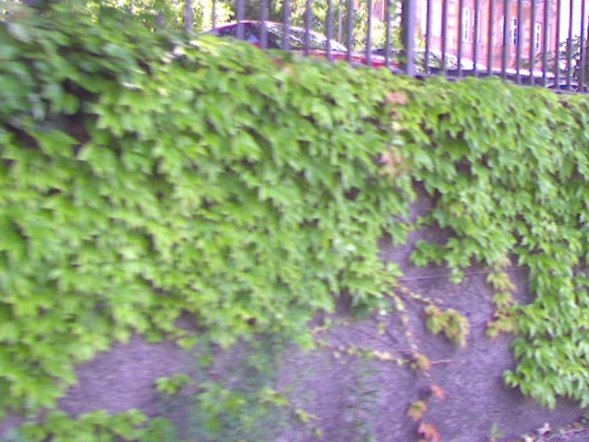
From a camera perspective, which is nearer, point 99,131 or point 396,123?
point 99,131

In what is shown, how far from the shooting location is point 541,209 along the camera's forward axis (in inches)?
194

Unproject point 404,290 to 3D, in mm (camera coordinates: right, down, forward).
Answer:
(508, 308, 4239)

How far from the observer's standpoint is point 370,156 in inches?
157

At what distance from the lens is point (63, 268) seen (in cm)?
302

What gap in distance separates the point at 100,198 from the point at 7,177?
325mm

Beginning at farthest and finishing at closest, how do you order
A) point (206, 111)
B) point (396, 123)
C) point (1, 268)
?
point (396, 123) → point (206, 111) → point (1, 268)

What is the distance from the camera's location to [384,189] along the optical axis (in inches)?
159

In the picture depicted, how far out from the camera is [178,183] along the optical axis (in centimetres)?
333

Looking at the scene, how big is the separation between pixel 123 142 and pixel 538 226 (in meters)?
2.59

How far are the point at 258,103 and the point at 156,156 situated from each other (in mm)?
530

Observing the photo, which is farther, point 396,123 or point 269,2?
point 396,123

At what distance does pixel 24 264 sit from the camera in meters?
2.86

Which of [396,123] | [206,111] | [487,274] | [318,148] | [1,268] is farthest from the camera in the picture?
[487,274]

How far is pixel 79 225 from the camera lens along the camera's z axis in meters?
3.03

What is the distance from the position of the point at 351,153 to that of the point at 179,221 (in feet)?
2.75

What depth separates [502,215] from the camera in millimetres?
4713

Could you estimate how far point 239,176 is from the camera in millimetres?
3514

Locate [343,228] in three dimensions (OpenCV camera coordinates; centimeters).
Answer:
(20, 3, 387)

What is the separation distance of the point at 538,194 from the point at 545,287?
487 millimetres

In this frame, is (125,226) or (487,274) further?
(487,274)

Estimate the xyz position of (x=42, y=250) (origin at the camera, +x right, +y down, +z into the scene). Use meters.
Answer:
(-0.82, 0.09, 2.92)

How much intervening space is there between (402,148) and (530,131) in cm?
100
